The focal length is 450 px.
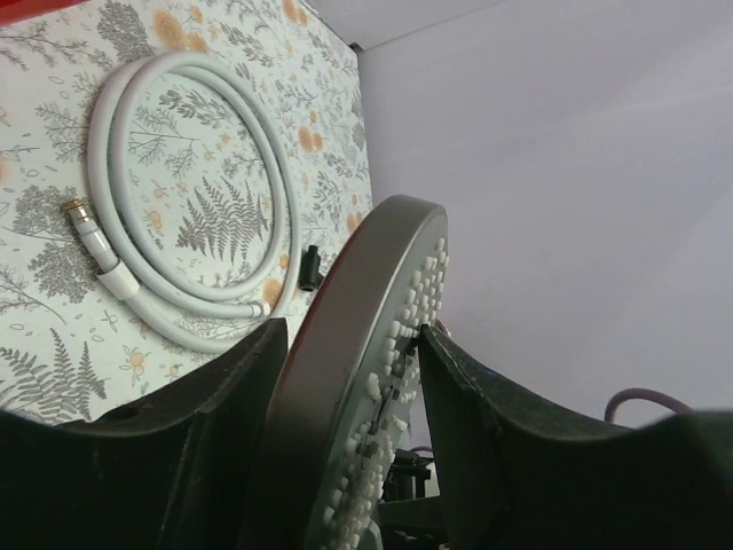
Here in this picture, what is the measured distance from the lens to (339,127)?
0.81 m

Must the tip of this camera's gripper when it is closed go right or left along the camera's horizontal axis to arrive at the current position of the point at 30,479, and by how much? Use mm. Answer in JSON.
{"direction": "left", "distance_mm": 22}

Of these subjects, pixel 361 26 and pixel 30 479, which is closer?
pixel 30 479

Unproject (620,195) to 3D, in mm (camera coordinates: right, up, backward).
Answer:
(453, 145, -768)

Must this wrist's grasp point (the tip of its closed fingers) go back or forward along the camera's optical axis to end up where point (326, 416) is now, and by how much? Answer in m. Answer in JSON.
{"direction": "back", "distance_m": 0.056}

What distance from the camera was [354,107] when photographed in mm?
877

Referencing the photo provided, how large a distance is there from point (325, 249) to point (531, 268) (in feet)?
1.29

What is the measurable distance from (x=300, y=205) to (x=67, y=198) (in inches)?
13.76

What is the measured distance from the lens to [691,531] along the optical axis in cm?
2.9

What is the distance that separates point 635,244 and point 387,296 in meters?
0.81

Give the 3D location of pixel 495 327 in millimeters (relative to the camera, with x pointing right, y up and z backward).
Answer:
(267, -93, -868)

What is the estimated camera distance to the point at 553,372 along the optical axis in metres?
0.83

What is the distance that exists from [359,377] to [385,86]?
0.94 m

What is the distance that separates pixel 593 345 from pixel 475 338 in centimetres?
20.9

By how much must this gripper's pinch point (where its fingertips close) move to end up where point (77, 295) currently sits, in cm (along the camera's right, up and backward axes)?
(-21.6, 0.6, -19.6)

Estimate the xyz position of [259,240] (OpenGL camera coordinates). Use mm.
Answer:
(-123, 49, -562)

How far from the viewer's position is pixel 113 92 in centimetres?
37.7

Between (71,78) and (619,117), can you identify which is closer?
(71,78)

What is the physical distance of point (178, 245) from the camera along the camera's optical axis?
443 millimetres

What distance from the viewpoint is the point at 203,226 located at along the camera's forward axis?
47.7cm

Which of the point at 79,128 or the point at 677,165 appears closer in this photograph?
the point at 79,128

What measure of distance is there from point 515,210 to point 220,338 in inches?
23.72

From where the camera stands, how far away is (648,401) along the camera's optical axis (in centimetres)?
76.5

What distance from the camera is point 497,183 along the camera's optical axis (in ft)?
2.80

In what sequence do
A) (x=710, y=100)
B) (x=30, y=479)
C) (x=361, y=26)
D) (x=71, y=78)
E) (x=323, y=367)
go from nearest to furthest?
1. (x=30, y=479)
2. (x=323, y=367)
3. (x=71, y=78)
4. (x=710, y=100)
5. (x=361, y=26)

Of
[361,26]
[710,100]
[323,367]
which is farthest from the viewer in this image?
[361,26]

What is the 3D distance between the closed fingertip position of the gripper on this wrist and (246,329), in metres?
0.40
